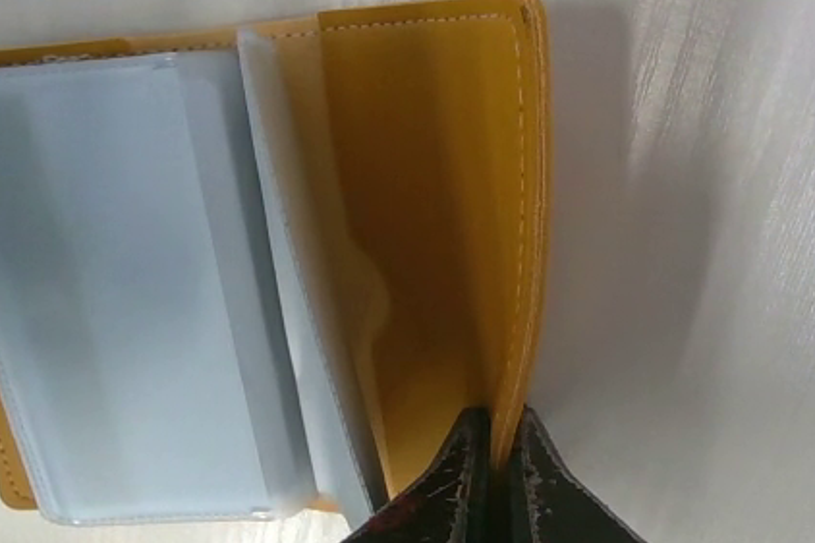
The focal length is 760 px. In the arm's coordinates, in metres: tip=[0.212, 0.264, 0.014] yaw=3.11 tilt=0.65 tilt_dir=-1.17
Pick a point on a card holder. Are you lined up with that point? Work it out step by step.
Card holder: at (427, 116)
Going straight down, the gripper lands at: (510, 416)
Gap right in the picture ≈ -0.015 m
Gap up in the picture ≈ 0.058 m
Picture right, in the arm's axes = (cos(yaw), sin(yaw)) = (cos(3.11), sin(3.11)) = (-1.000, 0.032)
Picture up, in the arm's axes = (-sin(yaw), cos(yaw)) = (-0.032, -1.000)
Move = gap right · picture right + gap up · picture up = -0.015 · (-1.000, 0.032) + 0.058 · (-0.032, -1.000) = (0.013, -0.058) m
Target = tip + move = (0.212, 0.264) + (0.013, -0.058) = (0.225, 0.206) m
Distance to move = √(0.013² + (-0.058)²) = 0.059 m
Lined up (within 0.02 m)? 0.059 ≥ 0.02, so no
